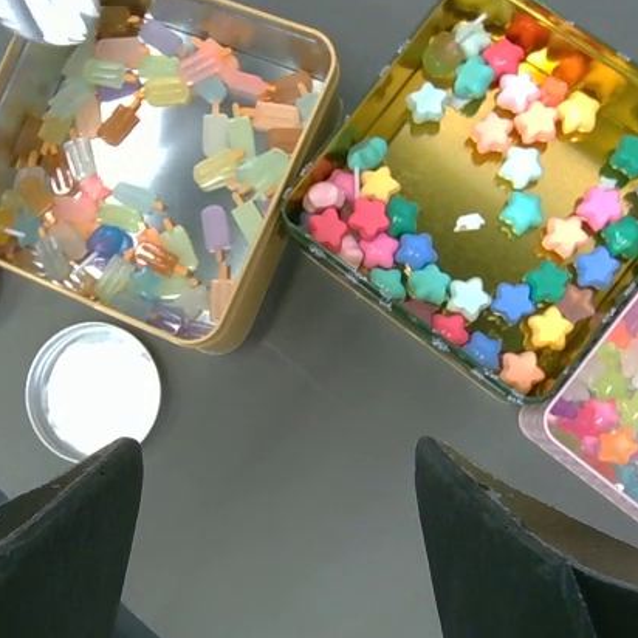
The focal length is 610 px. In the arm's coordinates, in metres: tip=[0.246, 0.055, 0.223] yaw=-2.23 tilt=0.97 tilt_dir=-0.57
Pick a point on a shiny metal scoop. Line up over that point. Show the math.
Shiny metal scoop: pixel (42, 17)
Spot straight below the gripper: (324, 437)
Error right in the picture ≈ -0.108 m
Error up in the picture ≈ 0.172 m
Picture right, in the arm's axes = (cos(yaw), sin(yaw)) = (cos(-2.23), sin(-2.23)) = (-0.612, -0.790)
Picture up, in the arm's axes = (-sin(yaw), cos(yaw)) = (0.790, -0.612)
Move = error right × picture right + error up × picture up = -0.108 × (-0.612, -0.790) + 0.172 × (0.790, -0.612) = (0.202, -0.020) m
Goal = tip + move = (0.246, 0.055) + (0.202, -0.020) = (0.448, 0.035) m
Distance to move = √(0.202² + (-0.020)²) = 0.203 m
Lined up to begin with (within 0.02 m)? 0.203 ≥ 0.02, so no
